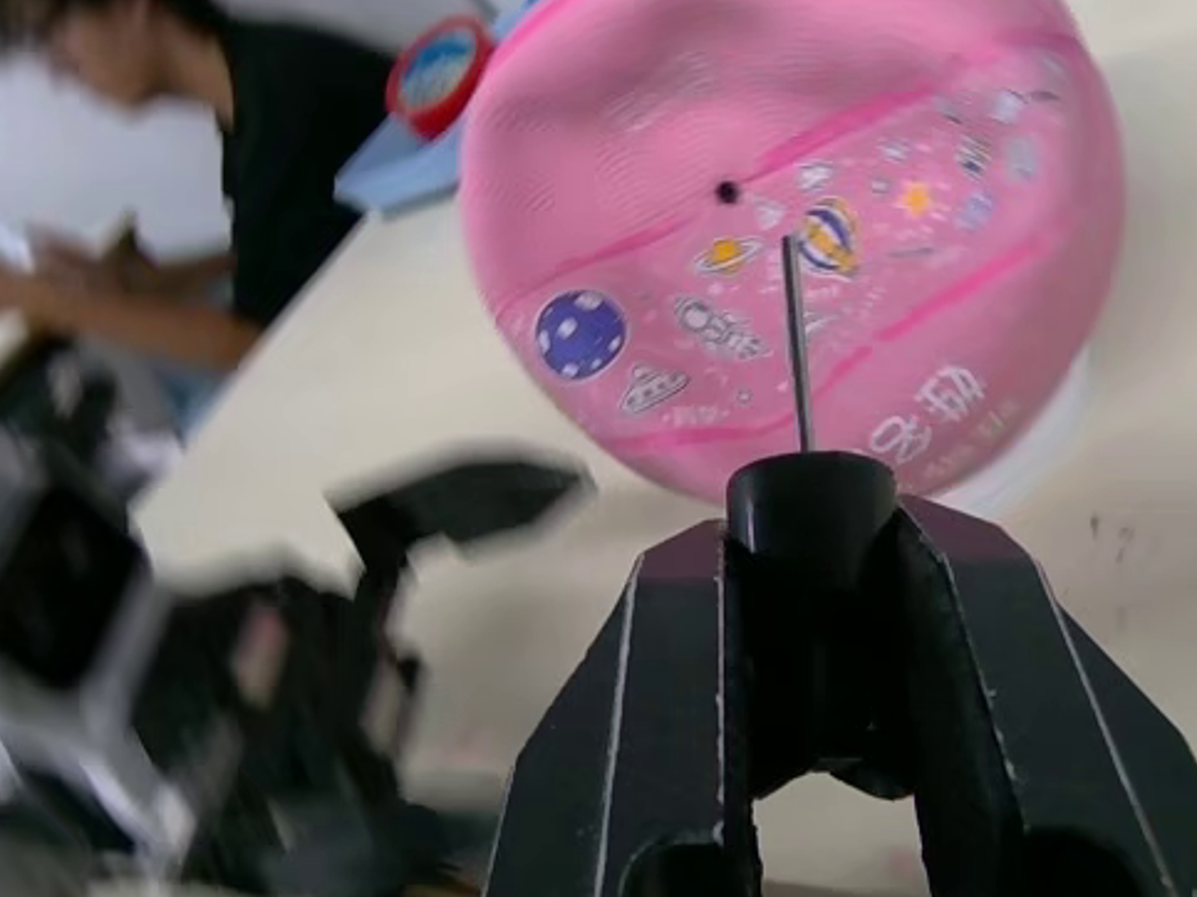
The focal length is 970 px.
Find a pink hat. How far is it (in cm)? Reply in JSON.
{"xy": [848, 73], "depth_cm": 22.0}
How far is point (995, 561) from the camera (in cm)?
7.4
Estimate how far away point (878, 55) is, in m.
0.21
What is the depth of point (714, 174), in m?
0.25
